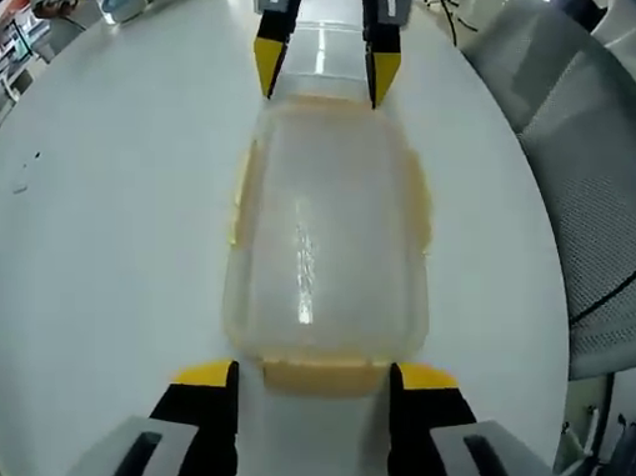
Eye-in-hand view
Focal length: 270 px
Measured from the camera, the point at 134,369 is 116mm away.
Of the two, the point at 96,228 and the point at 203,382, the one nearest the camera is the point at 203,382.
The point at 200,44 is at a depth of 252mm.
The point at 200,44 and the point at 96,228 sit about 267mm from each other.
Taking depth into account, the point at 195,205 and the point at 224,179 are 26mm apart.
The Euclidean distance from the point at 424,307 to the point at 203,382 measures 119mm.
